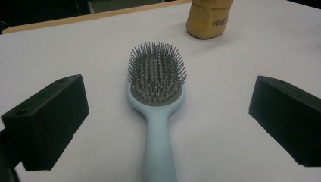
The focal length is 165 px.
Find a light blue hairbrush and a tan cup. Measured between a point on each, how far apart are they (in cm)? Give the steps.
Light blue hairbrush: at (158, 106), depth ≈ 17.6 cm
Tan cup: at (207, 18), depth ≈ 30.4 cm
Difference in the image plane ≈ 17.6 cm
Depth difference = 30.4 - 17.6 = 12.8 cm
Straight-line distance = sqrt(difference in the image plane^2 + depth difference^2) = sqrt(17.6^2 + 12.8^2) = 21.8 cm
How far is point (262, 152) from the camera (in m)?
0.162
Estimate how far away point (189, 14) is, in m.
0.328
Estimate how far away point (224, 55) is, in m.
0.292
